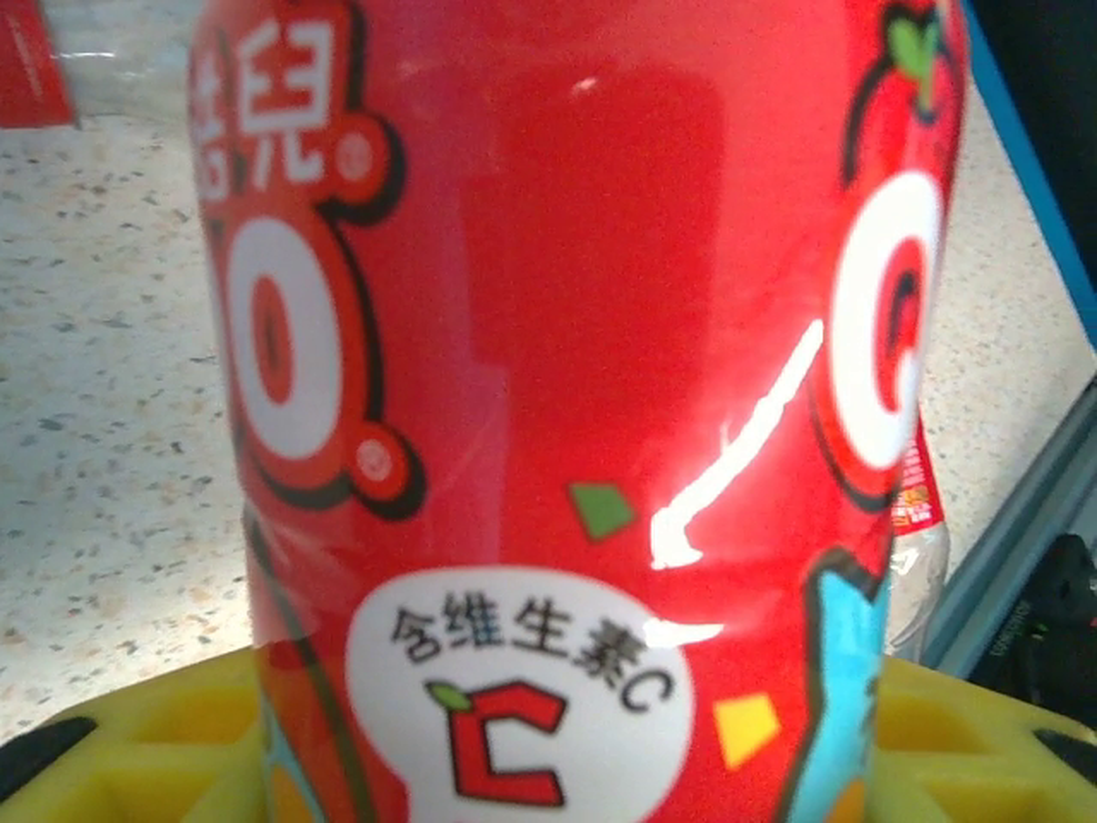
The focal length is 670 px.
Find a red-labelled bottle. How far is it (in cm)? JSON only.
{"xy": [573, 278], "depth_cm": 4.4}
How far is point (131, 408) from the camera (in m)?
0.180
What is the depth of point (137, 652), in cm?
17.1
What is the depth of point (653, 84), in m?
0.042
